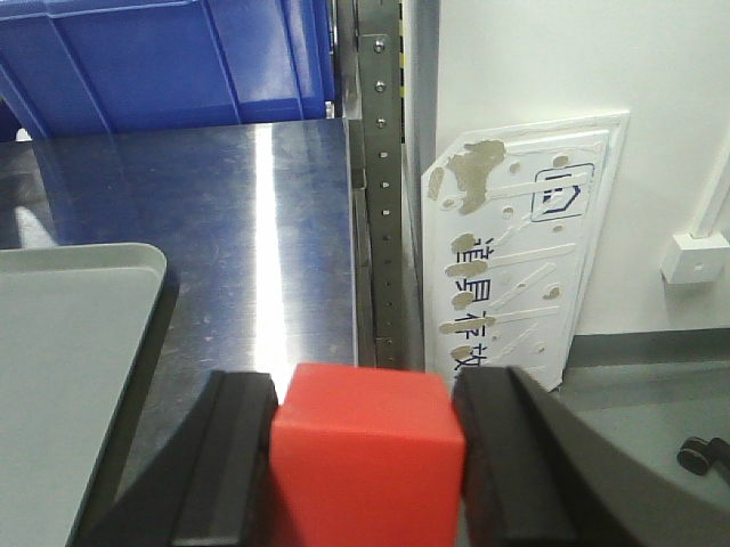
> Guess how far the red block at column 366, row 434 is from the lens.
0.096 metres
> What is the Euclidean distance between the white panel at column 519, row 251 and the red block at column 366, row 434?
0.893 metres
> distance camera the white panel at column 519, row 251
0.949 metres
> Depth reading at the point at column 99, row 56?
0.532 metres
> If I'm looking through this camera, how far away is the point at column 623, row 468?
0.078 metres
